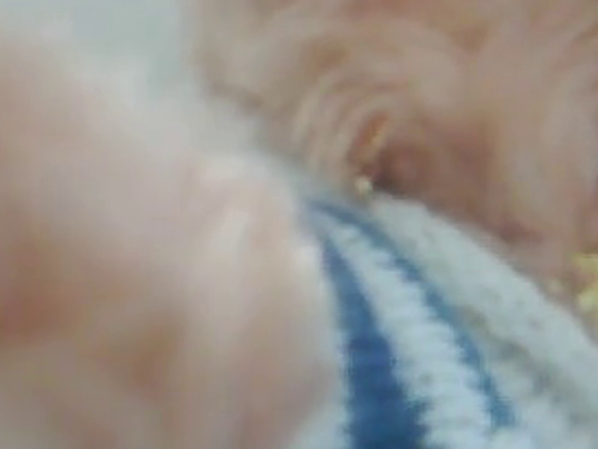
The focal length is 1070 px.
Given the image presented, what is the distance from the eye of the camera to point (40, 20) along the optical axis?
0.262 metres

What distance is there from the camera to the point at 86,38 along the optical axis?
273mm

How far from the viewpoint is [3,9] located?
0.836 ft

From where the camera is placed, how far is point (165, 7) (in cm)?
29.5
